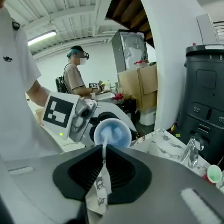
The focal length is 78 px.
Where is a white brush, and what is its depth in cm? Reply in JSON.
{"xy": [104, 153], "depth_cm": 10.2}
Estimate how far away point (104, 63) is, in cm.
300.6
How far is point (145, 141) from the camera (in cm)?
39.1
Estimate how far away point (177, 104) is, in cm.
75.4
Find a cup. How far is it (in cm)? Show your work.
Pixel: (113, 131)
Opposite edges: (94, 132), (130, 132)
Span in pixels = 130 - 94 = 36 px
True span ≈ 7.2 cm
Depth = focal length × true span / span in pixels = 78 × 7.2 / 36 = 15.6 cm
